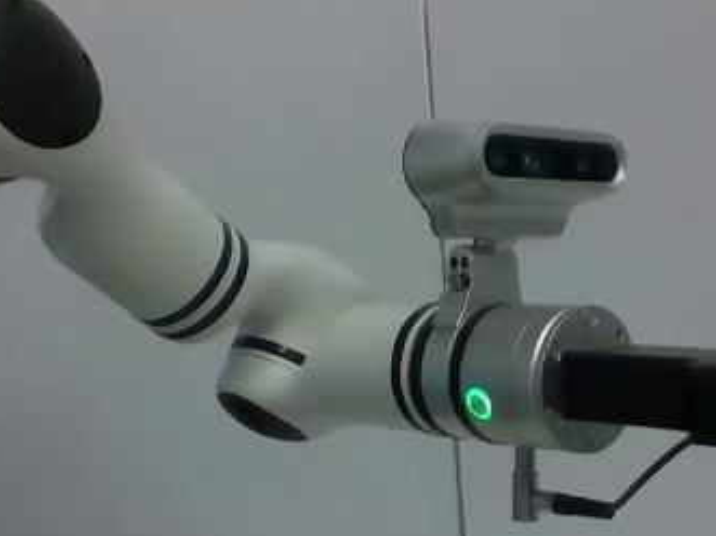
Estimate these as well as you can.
- Of the spot at (264, 366) and the spot at (96, 331), which is a longer way from the camera? Answer in JSON.
- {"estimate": "spot at (96, 331)"}
- Of the spot at (641, 96) and the spot at (598, 394), which is a longer way from the camera? Answer in JSON.
- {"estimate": "spot at (641, 96)"}
- Of the spot at (569, 366) and the spot at (613, 11), which is a longer way from the camera? Answer in JSON.
- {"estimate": "spot at (613, 11)"}
- How distant is the spot at (598, 394) from the spot at (96, 331) in m? No need to be exact. Answer in JSON.
- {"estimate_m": 0.43}
- How far is the spot at (422, 85) from me, looking through this camera in m? No need to be exact. Answer in JSON.
- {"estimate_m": 0.83}
- How far apart are the spot at (264, 366) and the spot at (569, 366) in real space, point to point in m? No need to be exact. Answer in JSON.
- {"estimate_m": 0.17}
